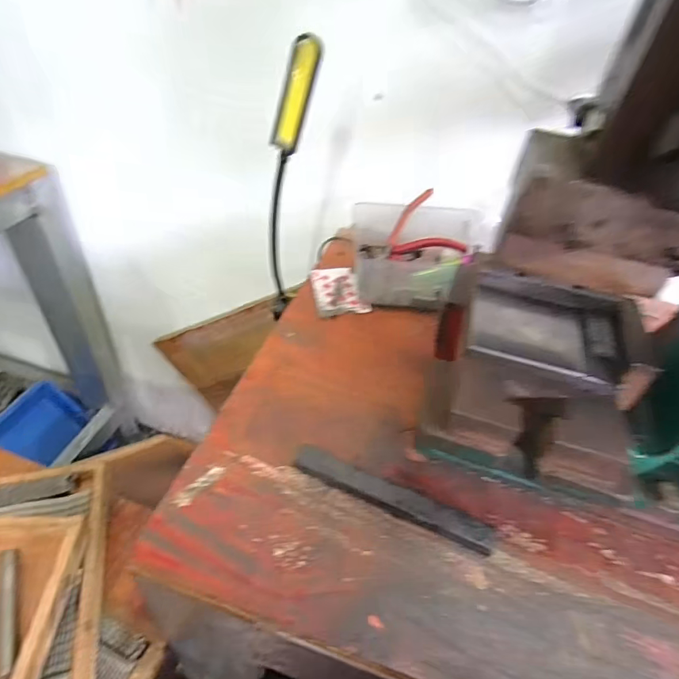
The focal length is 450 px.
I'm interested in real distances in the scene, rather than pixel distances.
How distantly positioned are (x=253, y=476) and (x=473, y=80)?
459 mm

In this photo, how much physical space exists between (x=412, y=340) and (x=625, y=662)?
29.1cm

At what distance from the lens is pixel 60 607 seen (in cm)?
39.0

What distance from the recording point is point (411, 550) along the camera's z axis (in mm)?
311

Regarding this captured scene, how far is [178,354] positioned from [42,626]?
61.7cm

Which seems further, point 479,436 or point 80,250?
point 80,250

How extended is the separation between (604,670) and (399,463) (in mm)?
175

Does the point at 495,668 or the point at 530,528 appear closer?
the point at 495,668

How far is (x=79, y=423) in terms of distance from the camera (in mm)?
1103

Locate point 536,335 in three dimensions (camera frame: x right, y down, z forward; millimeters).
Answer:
(139, -2, 325)

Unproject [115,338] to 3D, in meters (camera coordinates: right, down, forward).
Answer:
(-0.509, -0.002, 1.002)

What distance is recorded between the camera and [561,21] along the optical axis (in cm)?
42.7

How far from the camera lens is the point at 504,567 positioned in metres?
0.309

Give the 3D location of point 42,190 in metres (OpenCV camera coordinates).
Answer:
(-0.485, -0.242, 0.725)

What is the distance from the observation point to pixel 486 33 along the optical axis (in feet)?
1.527

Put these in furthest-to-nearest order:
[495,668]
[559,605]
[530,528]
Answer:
[530,528]
[559,605]
[495,668]

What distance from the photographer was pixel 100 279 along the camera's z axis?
884mm

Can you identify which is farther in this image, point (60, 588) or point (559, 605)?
point (60, 588)

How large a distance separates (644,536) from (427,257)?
364mm

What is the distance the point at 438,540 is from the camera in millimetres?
320

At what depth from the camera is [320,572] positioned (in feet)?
0.956

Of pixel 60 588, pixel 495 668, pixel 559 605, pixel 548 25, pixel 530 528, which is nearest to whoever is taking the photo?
pixel 495 668

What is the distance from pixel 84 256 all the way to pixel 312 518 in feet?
2.470
